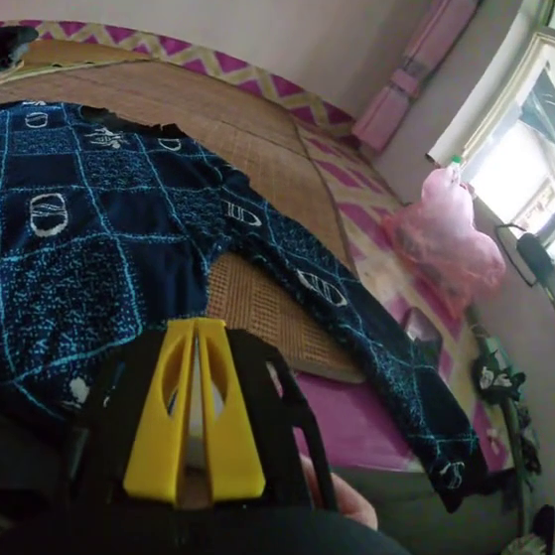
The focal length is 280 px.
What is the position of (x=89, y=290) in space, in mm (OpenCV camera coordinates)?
(-188, 8, 240)

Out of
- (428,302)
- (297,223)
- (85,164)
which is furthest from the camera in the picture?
(428,302)

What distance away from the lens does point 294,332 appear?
37.4cm

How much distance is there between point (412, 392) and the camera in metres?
0.44

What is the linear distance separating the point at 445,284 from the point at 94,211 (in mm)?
974

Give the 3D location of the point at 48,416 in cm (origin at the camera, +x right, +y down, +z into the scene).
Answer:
(-21.4, 13.1, 18.2)

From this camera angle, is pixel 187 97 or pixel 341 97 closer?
pixel 187 97

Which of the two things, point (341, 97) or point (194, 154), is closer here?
point (194, 154)

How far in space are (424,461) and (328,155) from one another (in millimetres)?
1445

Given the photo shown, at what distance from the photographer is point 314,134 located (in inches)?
72.75

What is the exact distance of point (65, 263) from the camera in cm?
24.0

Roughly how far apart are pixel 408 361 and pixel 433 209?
64.2 centimetres

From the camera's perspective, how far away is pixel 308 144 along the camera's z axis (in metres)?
1.42

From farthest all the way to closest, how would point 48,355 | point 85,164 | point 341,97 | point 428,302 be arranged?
point 341,97 → point 428,302 → point 85,164 → point 48,355

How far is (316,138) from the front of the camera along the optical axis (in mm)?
1741

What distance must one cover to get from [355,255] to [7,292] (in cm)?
68.5

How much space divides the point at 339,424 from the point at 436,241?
786 millimetres

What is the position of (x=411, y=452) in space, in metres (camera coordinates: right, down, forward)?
(0.228, 0.253, 0.370)

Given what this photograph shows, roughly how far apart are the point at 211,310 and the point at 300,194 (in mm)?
510

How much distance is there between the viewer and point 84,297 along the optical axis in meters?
0.23

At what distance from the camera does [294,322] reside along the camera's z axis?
38.8cm

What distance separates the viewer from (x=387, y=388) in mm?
380

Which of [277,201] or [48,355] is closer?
[48,355]
